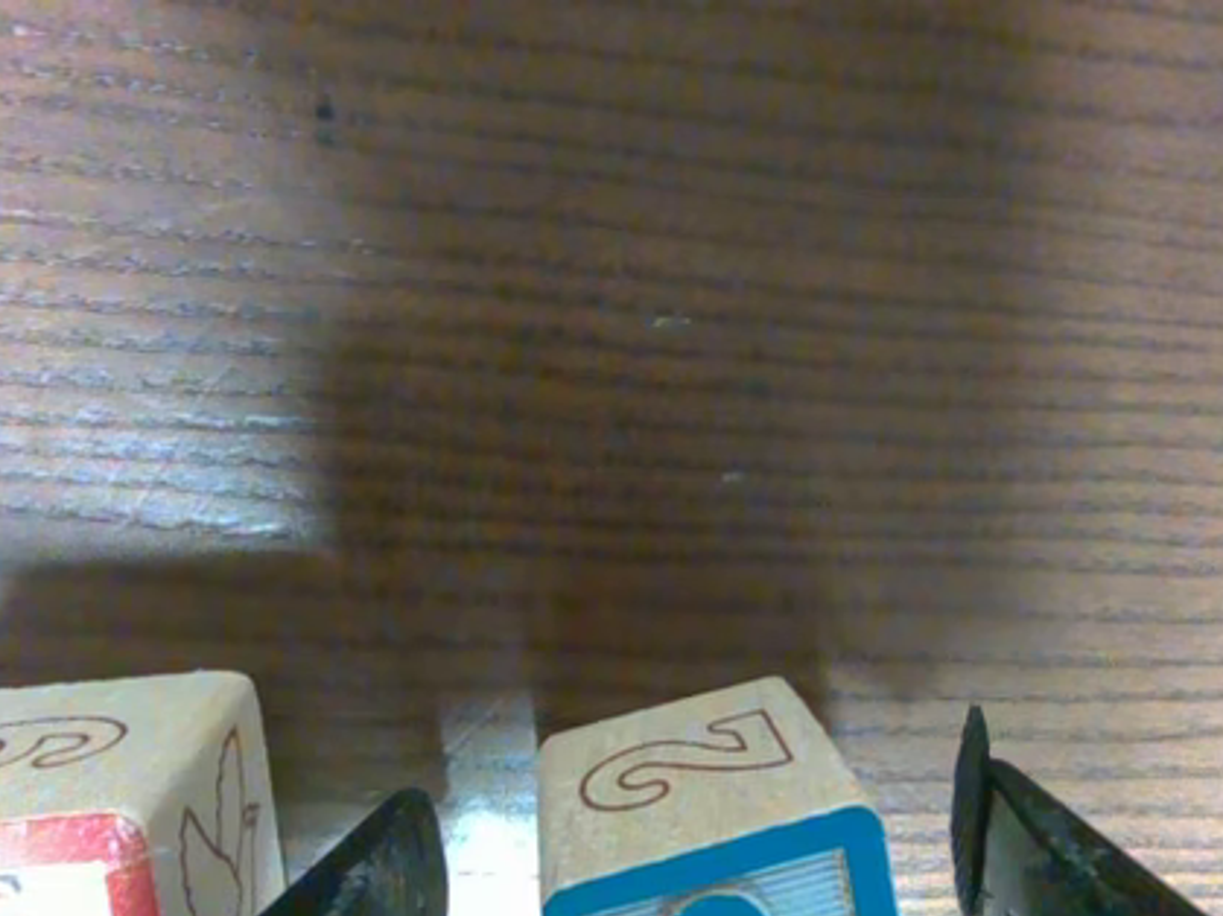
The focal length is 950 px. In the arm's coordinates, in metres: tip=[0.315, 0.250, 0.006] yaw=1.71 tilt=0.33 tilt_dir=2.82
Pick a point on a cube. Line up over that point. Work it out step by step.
Cube: at (722, 914)
Where the gripper would land: (681, 865)
Error right in the image ~ 0.002 m
Error up in the image ~ 0.005 m (as if seen from straight overhead; perspective puts the point's pixel below the landing spot)
Image right, in the arm's axes = (cos(yaw), sin(yaw)) = (cos(1.71), sin(1.71)) = (-0.139, 0.990)
Image up, in the arm's axes = (-sin(yaw), cos(yaw)) = (-0.990, -0.139)
Move = error right * image right + error up * image up = 0.002 * (-0.139, 0.990) + 0.005 * (-0.990, -0.139) = (-0.005, 0.001) m
New position = tip + move = (0.315, 0.250) + (-0.005, 0.001) = (0.310, 0.251) m
Distance to move = sqrt((-0.005)**2 + 0.001**2) = 0.005 m
Lined up already (within 0.02 m)? 0.005 < 0.02, so yes
